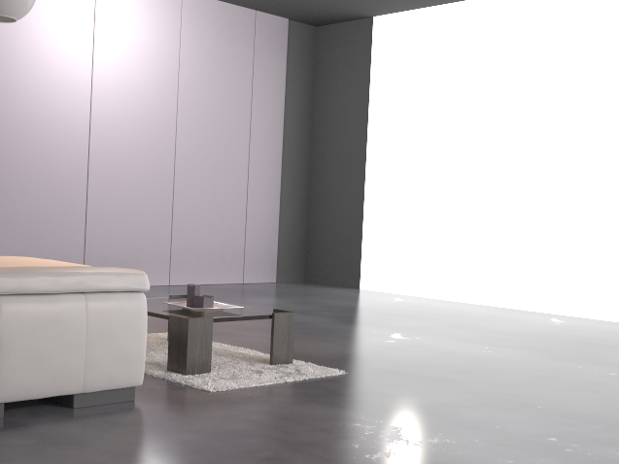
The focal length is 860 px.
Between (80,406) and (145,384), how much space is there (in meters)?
0.53

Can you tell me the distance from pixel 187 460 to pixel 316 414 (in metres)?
0.85

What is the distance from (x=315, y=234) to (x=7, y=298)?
23.3 ft

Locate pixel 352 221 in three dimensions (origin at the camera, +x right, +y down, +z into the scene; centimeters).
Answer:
(47, -11, 964)

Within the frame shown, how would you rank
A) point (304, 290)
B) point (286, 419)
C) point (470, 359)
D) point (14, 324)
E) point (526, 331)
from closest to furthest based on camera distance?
point (14, 324), point (286, 419), point (470, 359), point (526, 331), point (304, 290)

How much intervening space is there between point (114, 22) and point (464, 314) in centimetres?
423

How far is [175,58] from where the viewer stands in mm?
8642

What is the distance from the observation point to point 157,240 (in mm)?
8599

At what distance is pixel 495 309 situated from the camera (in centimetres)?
808

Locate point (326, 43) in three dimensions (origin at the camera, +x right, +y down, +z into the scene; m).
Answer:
(0.20, -2.19, 9.97)

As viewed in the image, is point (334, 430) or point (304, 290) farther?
point (304, 290)

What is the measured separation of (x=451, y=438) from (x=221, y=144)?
6.36 meters

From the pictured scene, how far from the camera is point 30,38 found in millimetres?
7514

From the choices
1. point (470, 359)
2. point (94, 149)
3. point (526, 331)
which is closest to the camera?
point (470, 359)

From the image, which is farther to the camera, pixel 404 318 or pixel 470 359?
pixel 404 318

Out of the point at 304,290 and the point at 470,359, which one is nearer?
the point at 470,359

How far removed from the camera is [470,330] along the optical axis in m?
6.38

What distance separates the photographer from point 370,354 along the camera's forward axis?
5.00 metres

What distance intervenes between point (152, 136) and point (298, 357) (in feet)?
14.3

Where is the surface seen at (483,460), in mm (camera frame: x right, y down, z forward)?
(578, 762, 2897)

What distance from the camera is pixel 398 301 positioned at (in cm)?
835

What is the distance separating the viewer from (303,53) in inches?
392

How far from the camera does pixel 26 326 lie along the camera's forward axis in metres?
3.08
